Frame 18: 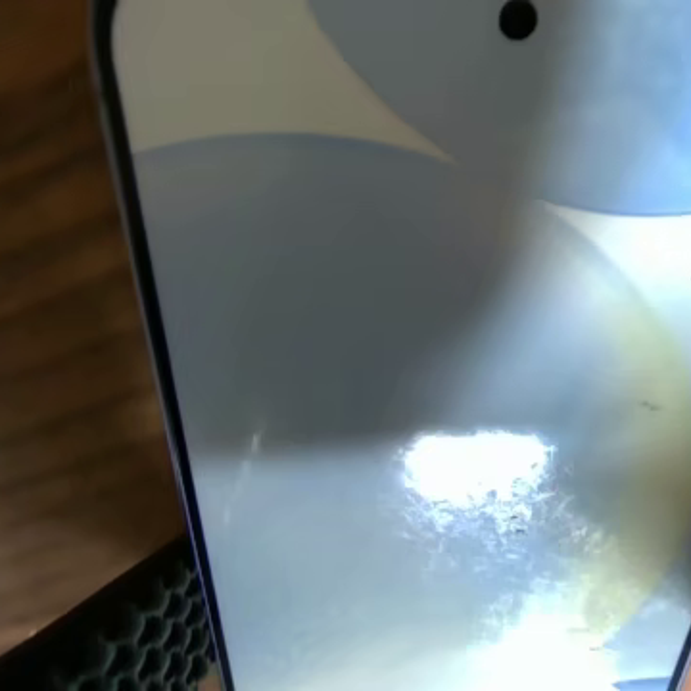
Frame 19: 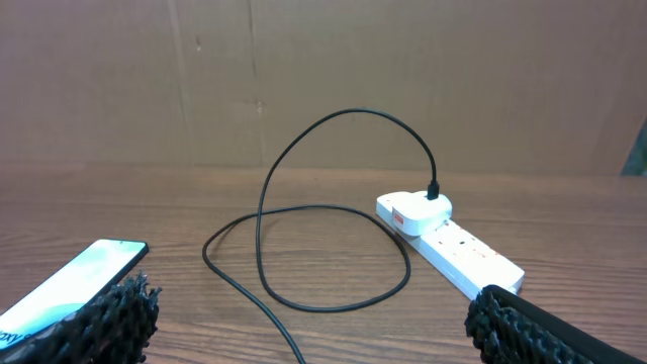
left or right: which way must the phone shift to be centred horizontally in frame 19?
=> right
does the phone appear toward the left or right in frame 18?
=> right
